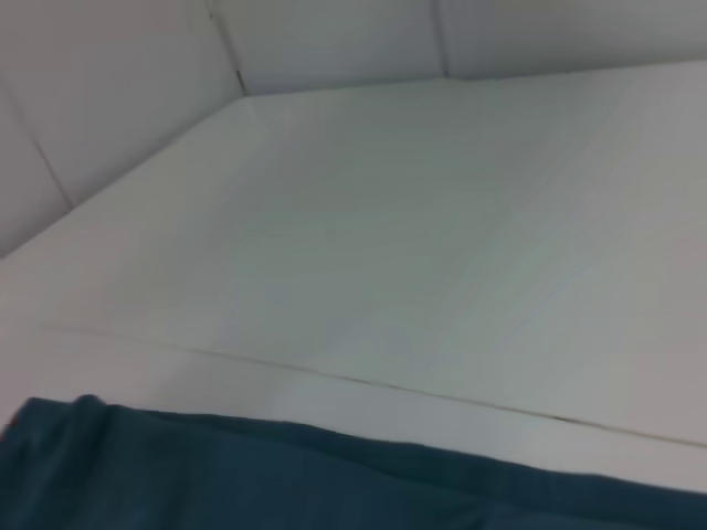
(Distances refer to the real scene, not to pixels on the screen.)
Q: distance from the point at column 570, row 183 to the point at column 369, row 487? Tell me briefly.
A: approx 364 mm
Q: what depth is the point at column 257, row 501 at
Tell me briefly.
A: 397 mm or so.
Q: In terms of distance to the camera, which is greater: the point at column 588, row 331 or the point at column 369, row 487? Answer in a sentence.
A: The point at column 588, row 331 is farther.
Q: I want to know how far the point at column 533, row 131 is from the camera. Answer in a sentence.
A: It's roughly 737 mm from the lens.
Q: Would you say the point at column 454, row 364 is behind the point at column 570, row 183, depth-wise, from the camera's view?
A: no
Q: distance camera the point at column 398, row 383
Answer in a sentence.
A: The depth is 452 mm.
